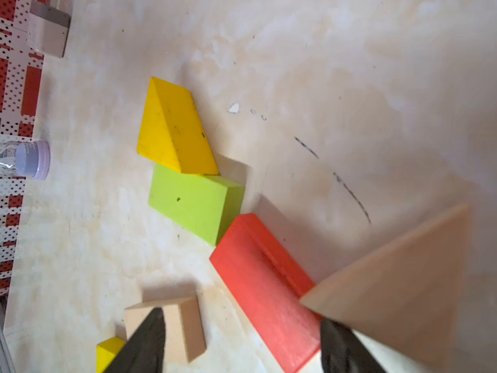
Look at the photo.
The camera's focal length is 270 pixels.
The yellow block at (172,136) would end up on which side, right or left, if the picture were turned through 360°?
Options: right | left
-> left
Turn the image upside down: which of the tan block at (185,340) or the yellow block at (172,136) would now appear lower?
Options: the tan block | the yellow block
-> the yellow block
